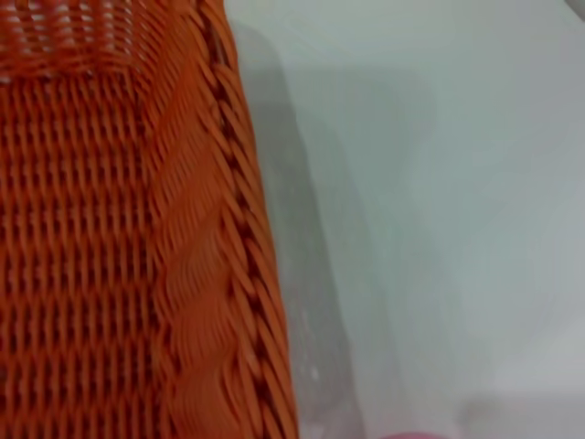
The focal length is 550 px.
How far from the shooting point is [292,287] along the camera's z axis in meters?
0.234

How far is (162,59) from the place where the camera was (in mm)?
233

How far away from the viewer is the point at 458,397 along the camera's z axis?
22.1 centimetres

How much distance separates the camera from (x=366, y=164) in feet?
0.856

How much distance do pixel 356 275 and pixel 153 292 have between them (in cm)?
8.5

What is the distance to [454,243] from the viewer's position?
0.814 ft

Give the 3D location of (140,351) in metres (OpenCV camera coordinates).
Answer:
(-0.060, 0.050, 0.211)

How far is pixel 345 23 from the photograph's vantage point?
0.969 feet

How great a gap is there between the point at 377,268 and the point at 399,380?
0.047 meters

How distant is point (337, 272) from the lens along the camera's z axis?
23.8 centimetres

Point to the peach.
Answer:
[411, 435]

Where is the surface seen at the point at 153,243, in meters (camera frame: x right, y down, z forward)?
(-0.059, 0.009, 0.226)

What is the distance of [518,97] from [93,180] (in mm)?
210

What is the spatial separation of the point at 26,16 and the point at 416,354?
0.217 meters

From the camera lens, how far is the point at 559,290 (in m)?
0.243
